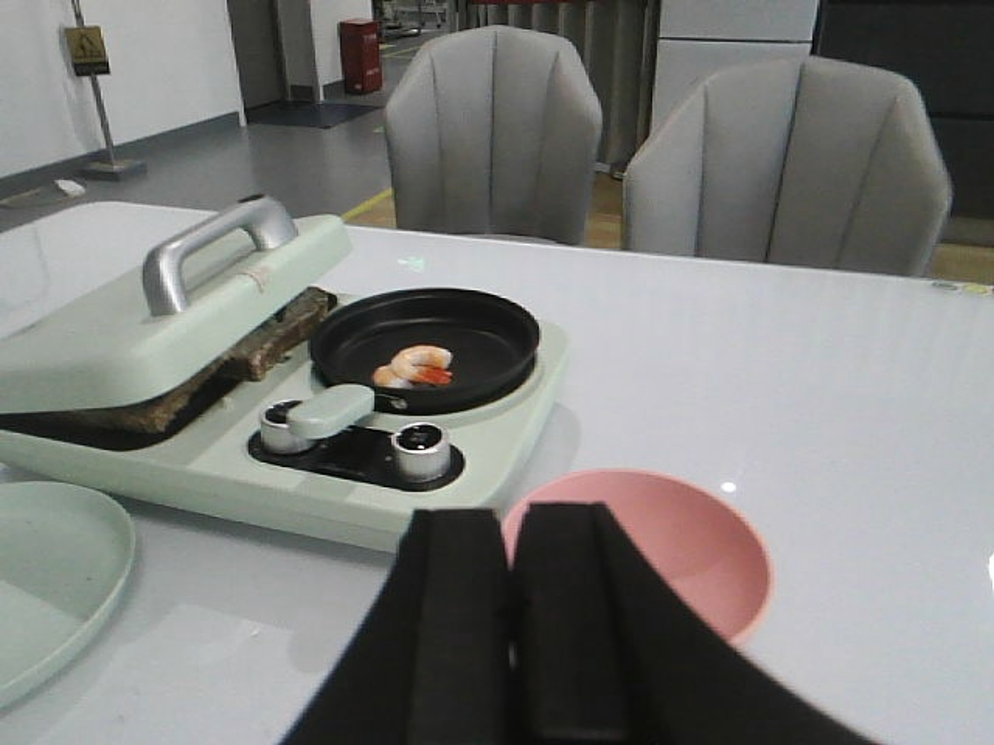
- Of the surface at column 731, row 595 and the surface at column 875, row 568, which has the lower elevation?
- the surface at column 875, row 568
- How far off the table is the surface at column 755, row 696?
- 0.26 meters
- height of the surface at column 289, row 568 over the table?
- 0.00 meters
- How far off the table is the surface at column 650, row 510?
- 0.05 meters
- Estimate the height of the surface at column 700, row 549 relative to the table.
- 0.04 meters
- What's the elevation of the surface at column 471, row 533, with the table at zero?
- 0.25 meters
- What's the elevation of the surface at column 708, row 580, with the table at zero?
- 0.03 meters
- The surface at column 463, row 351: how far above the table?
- 0.06 meters
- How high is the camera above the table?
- 0.32 meters
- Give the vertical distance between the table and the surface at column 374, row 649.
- 0.25 meters
